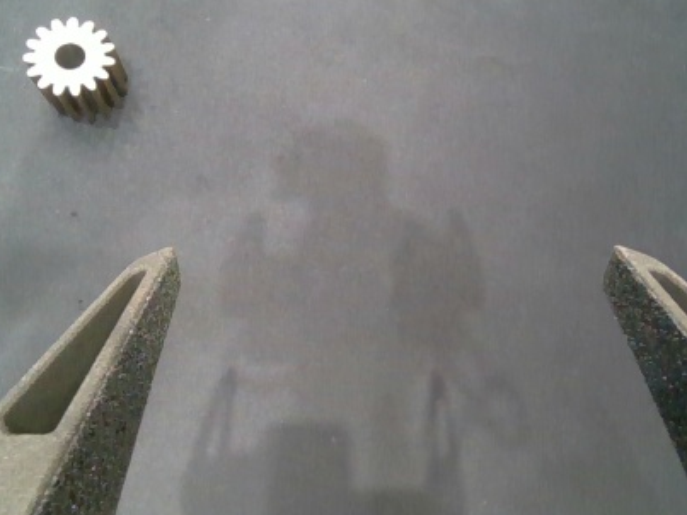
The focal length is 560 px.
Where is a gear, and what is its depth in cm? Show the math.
Pixel: (79, 74)
Edge pixels: (38, 88), (114, 50)
Size in pixels = sqrt((114 - 38)^2 + (88 - 50)^2) = 85 px
Actual size ≈ 4.0 cm
Depth = focal length * actual size / size in pixels = 560 * 4.0 / 85 = 26.4 cm
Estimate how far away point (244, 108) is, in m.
0.295
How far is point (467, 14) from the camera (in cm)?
32.0
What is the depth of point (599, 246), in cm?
30.0
